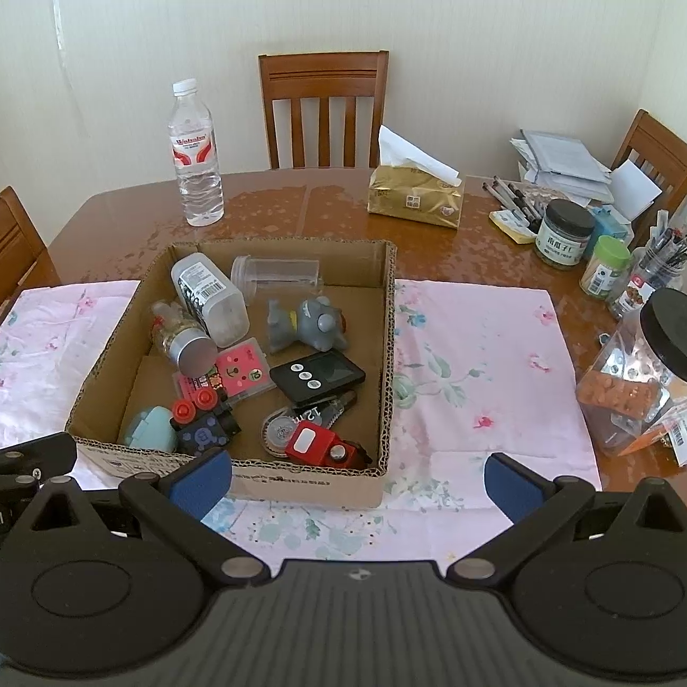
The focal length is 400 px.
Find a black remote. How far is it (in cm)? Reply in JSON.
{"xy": [317, 377], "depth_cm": 32.2}
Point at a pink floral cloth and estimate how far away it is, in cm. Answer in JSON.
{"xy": [479, 365], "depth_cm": 38.1}
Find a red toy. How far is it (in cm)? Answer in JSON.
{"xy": [320, 447], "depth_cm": 26.0}
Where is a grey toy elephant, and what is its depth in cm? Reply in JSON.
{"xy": [309, 323], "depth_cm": 34.3}
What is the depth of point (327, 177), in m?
0.609
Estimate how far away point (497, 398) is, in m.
0.358
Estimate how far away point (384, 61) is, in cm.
90.2
